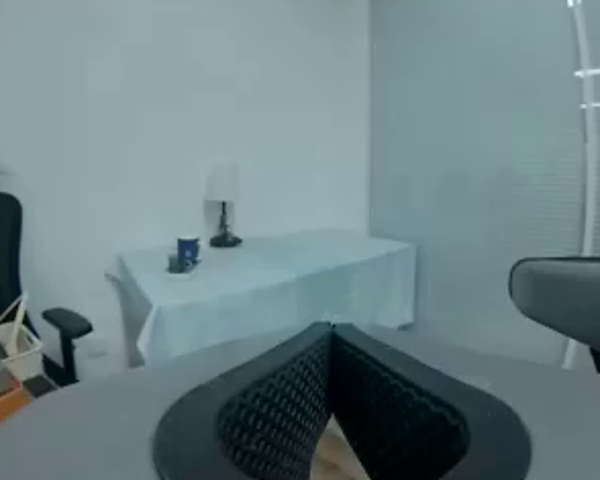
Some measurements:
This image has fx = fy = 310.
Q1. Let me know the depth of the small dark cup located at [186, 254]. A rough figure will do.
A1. Around 102 cm.

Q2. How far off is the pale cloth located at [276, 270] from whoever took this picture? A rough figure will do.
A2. The pale cloth located at [276, 270] sits about 108 cm away.

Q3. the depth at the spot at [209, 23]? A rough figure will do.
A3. About 121 cm from the camera.

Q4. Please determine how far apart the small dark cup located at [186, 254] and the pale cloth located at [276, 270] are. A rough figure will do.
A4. Looks like 31 cm.

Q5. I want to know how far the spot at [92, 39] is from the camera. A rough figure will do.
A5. Close to 94 cm.

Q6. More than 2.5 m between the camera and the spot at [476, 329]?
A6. No.

